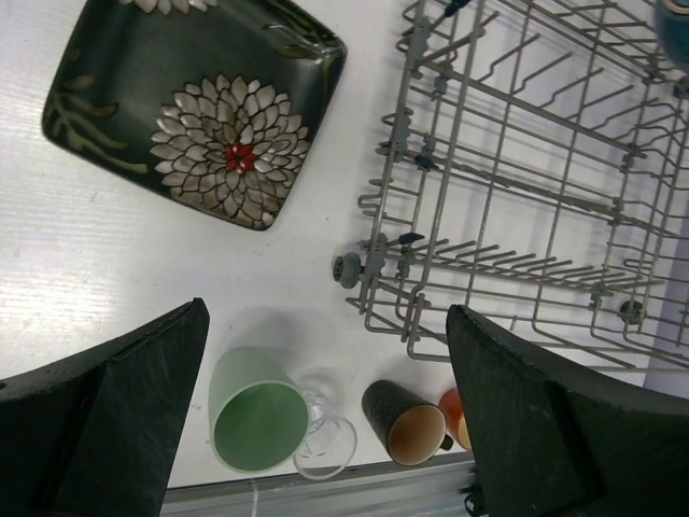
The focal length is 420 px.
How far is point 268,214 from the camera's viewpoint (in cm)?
37.8

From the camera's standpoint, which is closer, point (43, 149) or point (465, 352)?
point (465, 352)

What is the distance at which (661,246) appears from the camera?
643 millimetres

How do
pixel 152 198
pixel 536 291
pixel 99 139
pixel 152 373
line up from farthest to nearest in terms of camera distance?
pixel 536 291 → pixel 152 198 → pixel 99 139 → pixel 152 373

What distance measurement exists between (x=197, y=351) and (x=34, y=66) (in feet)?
1.014

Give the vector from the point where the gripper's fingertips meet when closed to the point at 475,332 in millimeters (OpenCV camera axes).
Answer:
(43, 2, -30)

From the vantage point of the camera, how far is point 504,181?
0.478 m

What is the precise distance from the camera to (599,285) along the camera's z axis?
0.590m

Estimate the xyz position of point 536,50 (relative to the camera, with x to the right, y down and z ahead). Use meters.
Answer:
(0.223, -0.244, 0.481)

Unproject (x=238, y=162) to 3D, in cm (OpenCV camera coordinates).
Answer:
(-9.3, -8.8, 37.4)

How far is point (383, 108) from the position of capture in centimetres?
43.0

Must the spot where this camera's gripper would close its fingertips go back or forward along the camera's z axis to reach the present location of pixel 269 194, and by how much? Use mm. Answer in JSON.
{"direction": "forward", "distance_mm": 232}

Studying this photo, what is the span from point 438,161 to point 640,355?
525mm

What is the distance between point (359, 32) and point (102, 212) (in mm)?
288

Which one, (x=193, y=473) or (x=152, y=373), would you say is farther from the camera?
(x=193, y=473)

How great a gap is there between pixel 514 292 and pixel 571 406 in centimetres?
51.1

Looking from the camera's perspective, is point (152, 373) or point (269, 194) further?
point (269, 194)

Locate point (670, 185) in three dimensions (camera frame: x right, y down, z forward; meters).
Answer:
(0.462, -0.107, 0.588)

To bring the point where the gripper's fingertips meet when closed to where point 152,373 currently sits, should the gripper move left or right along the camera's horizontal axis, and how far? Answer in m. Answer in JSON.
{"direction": "left", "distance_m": 0.043}

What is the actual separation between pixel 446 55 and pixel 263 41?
0.183 metres

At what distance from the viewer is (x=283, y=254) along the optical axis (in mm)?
415

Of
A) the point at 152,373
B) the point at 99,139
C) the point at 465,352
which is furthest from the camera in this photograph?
the point at 99,139

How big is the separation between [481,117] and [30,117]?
17.01 inches

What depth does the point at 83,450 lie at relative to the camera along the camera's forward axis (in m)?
0.080

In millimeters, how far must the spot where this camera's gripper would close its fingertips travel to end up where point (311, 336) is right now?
300

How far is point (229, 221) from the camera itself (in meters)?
0.365

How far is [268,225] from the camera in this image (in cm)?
37.6
